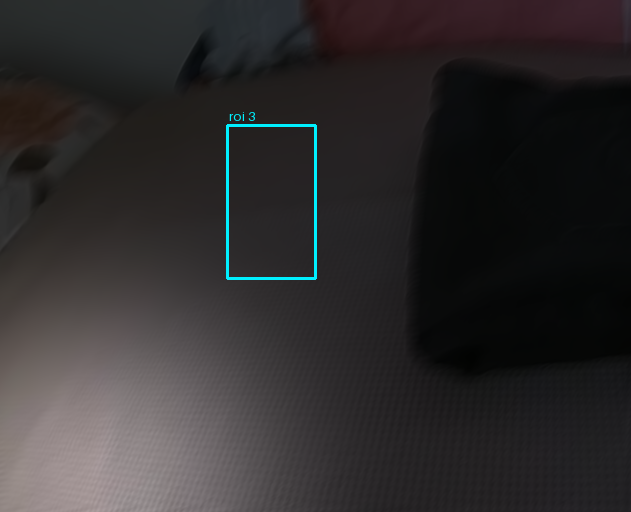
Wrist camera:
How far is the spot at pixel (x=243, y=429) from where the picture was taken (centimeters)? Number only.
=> 22.9
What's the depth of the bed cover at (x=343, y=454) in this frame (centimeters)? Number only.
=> 20.5
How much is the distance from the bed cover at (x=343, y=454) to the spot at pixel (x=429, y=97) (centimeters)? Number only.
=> 31.4
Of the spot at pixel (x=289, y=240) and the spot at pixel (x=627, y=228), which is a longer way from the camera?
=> spot at pixel (x=289, y=240)
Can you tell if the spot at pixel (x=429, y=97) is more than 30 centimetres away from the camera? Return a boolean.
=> True
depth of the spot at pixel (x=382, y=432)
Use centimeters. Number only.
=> 20.8
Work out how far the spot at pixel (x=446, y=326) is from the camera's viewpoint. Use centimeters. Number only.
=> 20.6
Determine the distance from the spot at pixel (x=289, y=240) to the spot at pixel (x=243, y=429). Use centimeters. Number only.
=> 12.7
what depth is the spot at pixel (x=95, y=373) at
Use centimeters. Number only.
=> 29.1
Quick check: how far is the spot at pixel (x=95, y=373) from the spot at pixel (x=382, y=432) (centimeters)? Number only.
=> 17.1
